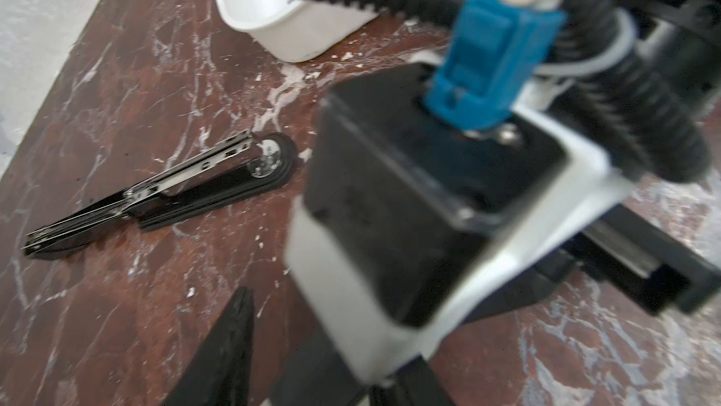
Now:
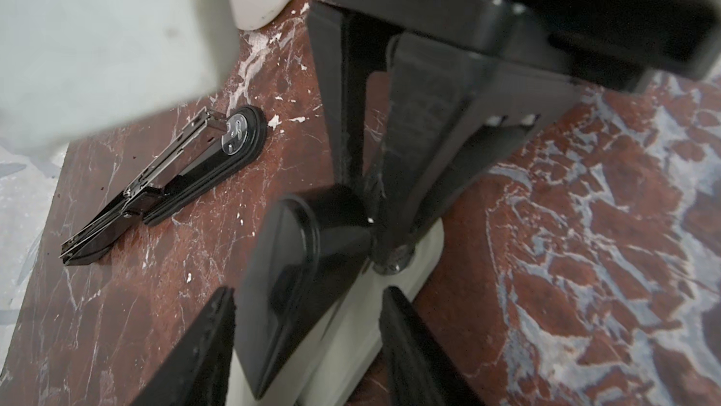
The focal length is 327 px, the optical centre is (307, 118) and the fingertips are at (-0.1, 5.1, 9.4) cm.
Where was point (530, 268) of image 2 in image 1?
[548, 328]
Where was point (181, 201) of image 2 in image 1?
[190, 212]
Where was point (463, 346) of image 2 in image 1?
[485, 388]
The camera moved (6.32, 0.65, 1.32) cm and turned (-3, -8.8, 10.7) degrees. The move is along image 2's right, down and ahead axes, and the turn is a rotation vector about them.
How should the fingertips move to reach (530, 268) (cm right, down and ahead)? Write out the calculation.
Match in image 1: (548, 328)
Lens distortion: small
With the camera's turn undone = (548, 328) rotated by (3, 8.8, -10.7) degrees = (666, 275)
Shift in x = 666 - 530 = 136 px
Pixels from centre = 666 - 307 = 359 px
Depth = (focal length * move right - pixels from centre * move ahead) / shift = (327 * 6.32 - 359 * 1.32) / 136 = (2066.64 - 473.88) / 136 = 1592.76 / 136 = 11.7 cm
Right of the camera: about 8.0 cm
Down from the camera: about 5.1 cm
Offset = (right, down, depth) - fingertips = (8.0, 5.1, 11.7) - (-0.1, 5.1, 9.4) = (8.1, 0.0, 2.3) cm
Is that point where the fingertips would close? no
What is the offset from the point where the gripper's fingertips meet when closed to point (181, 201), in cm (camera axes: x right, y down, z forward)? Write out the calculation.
Match in image 1: (190, 212)
Lens distortion: small
With the camera's turn undone = (190, 212) rotated by (3, 8.8, -10.7) degrees = (262, 205)
Shift in x = 262 - 181 = 81 px
Pixels from centre = 262 - 307 = -45 px
Depth = (focal length * move right - pixels from centre * move ahead) / shift = (327 * 6.32 - (-45) * 1.32) / 81 = (2066.64 - (-59.4)) / 81 = 2126.04 / 81 = 26.2 cm
Right of the camera: about -10.2 cm
Down from the camera: about 6.2 cm
Offset = (right, down, depth) - fingertips = (-10.2, 6.2, 26.2) - (-0.1, 5.1, 9.4) = (-10.1, 1.1, 16.8) cm
Is that point where the fingertips would close? no
